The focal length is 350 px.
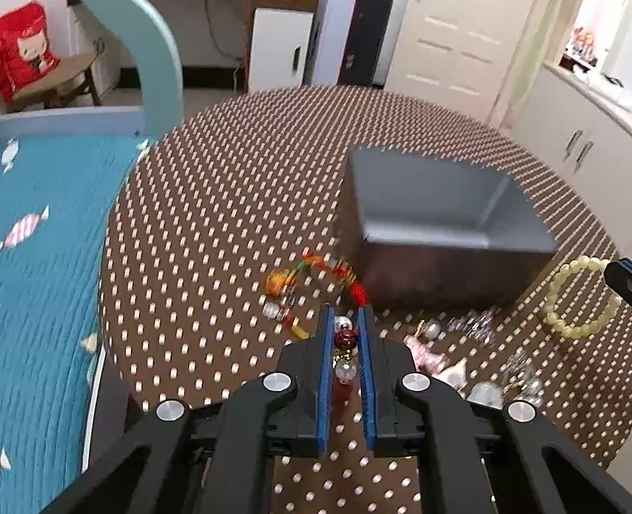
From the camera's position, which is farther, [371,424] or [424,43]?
[424,43]

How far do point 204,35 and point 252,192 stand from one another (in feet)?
6.93

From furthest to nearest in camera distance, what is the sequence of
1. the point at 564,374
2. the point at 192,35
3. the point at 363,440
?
the point at 192,35, the point at 564,374, the point at 363,440

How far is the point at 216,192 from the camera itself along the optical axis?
0.28 m

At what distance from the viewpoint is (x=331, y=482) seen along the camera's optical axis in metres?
0.15

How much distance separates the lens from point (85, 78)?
4.125ft

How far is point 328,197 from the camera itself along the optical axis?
29.8 cm

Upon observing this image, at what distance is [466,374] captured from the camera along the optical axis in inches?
7.88

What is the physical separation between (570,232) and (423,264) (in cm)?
27.1

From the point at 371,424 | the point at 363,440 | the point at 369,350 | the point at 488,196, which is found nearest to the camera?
the point at 371,424

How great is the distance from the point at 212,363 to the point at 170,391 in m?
0.03

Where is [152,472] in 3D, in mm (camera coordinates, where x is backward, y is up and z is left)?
(-52, -42, 32)

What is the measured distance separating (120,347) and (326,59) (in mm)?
1729

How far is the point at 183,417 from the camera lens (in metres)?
0.07

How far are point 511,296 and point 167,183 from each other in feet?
0.99

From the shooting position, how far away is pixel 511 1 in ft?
4.80

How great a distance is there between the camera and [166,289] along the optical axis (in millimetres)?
215

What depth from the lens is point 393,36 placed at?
5.974ft

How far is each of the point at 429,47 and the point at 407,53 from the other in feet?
0.50

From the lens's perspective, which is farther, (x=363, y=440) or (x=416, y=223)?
(x=416, y=223)

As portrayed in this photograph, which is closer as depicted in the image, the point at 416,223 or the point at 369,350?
the point at 369,350

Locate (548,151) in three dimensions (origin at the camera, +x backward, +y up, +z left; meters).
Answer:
(-1.027, 0.381, -0.863)

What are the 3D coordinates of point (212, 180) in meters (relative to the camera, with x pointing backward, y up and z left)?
(-0.293, 0.066, 0.094)
